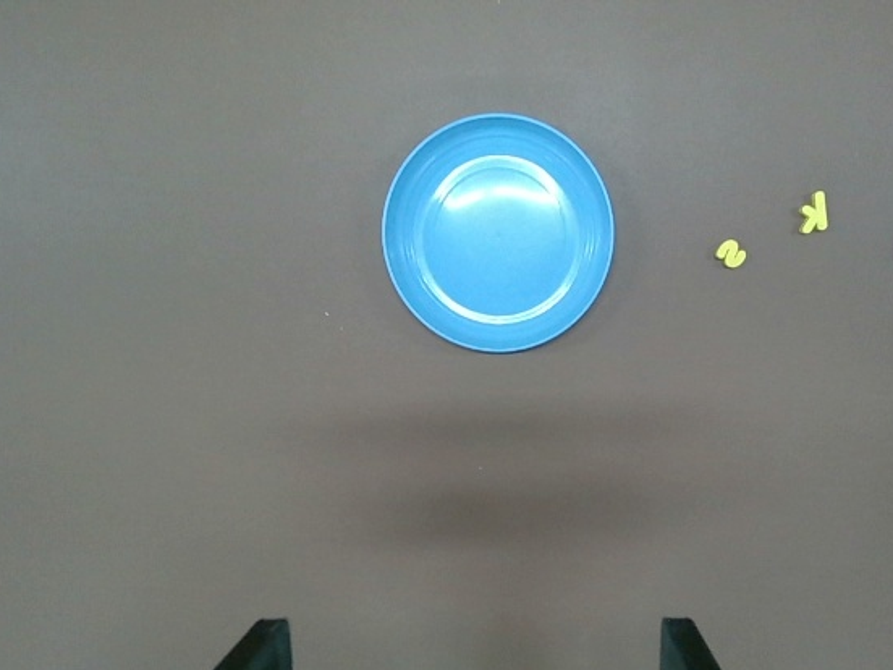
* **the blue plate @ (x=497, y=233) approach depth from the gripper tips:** 40.1 centimetres
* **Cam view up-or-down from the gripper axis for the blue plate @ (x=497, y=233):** up
